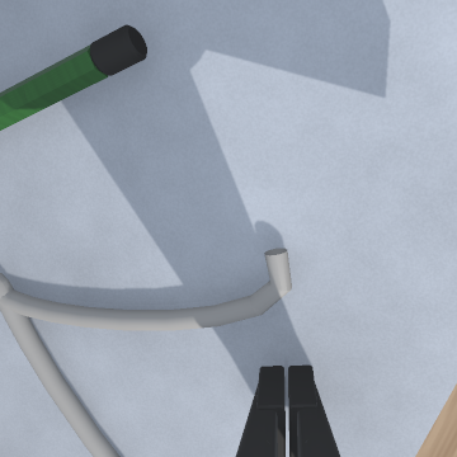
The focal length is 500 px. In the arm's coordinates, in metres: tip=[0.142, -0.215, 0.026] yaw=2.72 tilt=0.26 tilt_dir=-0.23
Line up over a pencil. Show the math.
Pencil: at (18, 102)
Going straight down, the gripper lands at: (288, 389)
Error right in the image ≈ -0.077 m
Error up in the image ≈ 0.091 m
Image right, in the arm's axes = (cos(yaw), sin(yaw)) = (cos(2.72), sin(2.72)) = (-0.912, 0.409)
Image up, in the arm's axes = (-sin(yaw), cos(yaw)) = (-0.409, -0.912)
Move = error right * image right + error up * image up = -0.077 * (-0.912, 0.409) + 0.091 * (-0.409, -0.912) = (0.033, -0.114) m
Goal = tip + move = (0.142, -0.215) + (0.033, -0.114) = (0.175, -0.329) m
Distance to move = sqrt(0.033^2 + (-0.114)^2) = 0.119 m
Lined up before the move (within 0.02 m)? 0.119 >= 0.02, so no
